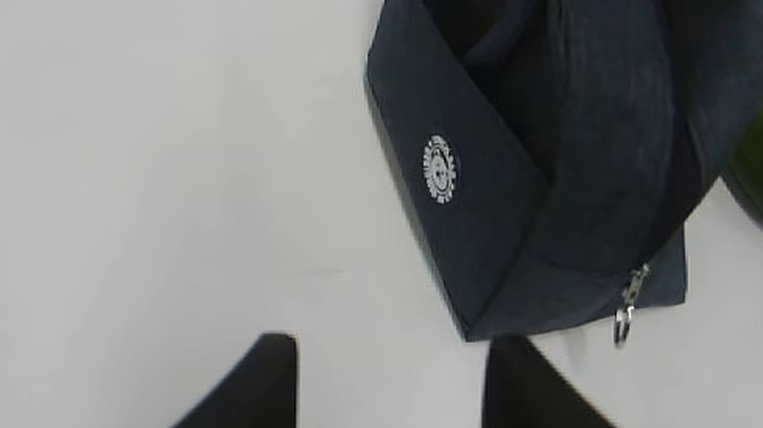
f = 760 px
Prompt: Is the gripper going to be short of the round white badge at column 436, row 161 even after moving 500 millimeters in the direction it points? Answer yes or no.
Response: No.

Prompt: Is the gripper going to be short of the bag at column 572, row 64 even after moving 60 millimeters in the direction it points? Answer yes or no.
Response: Yes.

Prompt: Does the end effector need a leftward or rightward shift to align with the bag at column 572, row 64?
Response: right

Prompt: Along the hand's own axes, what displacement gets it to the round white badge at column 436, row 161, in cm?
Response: 2.6 right, then 6.3 down, then 26.0 forward

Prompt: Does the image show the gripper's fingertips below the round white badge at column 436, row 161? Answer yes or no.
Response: Yes.

